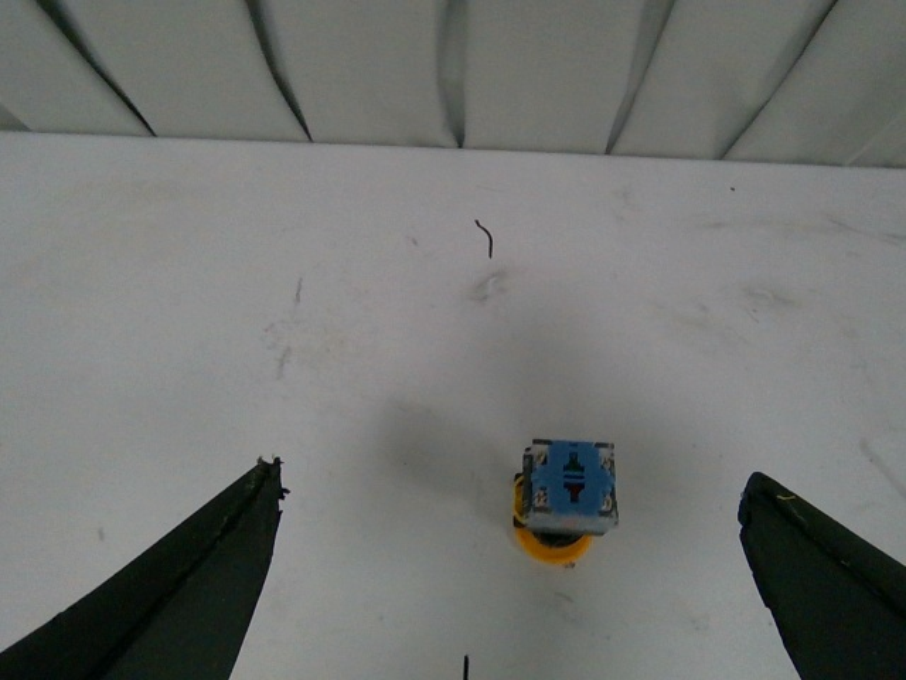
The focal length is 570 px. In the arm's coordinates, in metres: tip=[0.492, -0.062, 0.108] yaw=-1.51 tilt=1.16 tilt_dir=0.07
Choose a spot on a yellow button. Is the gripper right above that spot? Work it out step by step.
Yellow button: at (569, 489)
Spot straight below the gripper: (468, 644)
Gap right in the image ≈ 0.035 m
Gap up in the image ≈ 0.040 m
Image right, in the arm's axes = (cos(yaw), sin(yaw)) = (cos(-1.51), sin(-1.51)) = (0.061, -0.998)
Image up, in the arm's axes = (-sin(yaw), cos(yaw)) = (0.998, 0.061)
Move = gap right × image right + gap up × image up = 0.035 × (0.061, -0.998) + 0.040 × (0.998, 0.061) = (0.042, -0.032) m
Goal = tip + move = (0.492, -0.062) + (0.042, -0.032) = (0.534, -0.094) m
Length of the move = √(0.042² + (-0.032)²) = 0.053 m
Lined up (within 0.02 m)? 0.053 ≥ 0.02, so no
